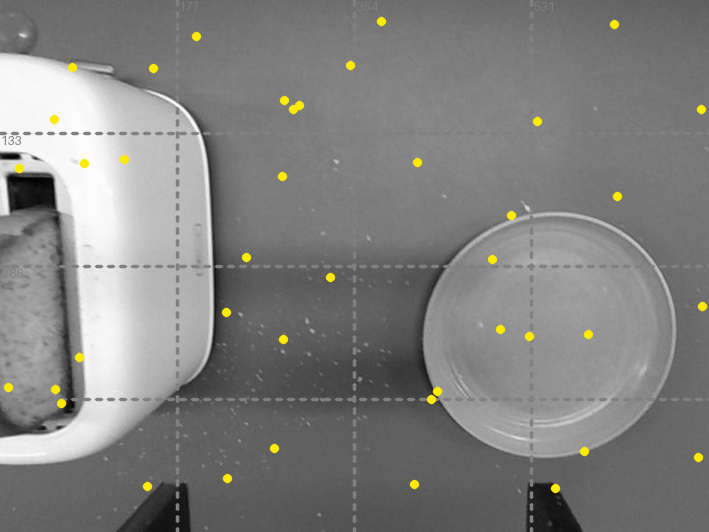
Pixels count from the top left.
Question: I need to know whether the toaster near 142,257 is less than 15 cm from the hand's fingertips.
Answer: no

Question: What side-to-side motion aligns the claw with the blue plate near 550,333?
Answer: right 13.5 cm

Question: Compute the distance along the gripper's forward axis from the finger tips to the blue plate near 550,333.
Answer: 30.2 cm

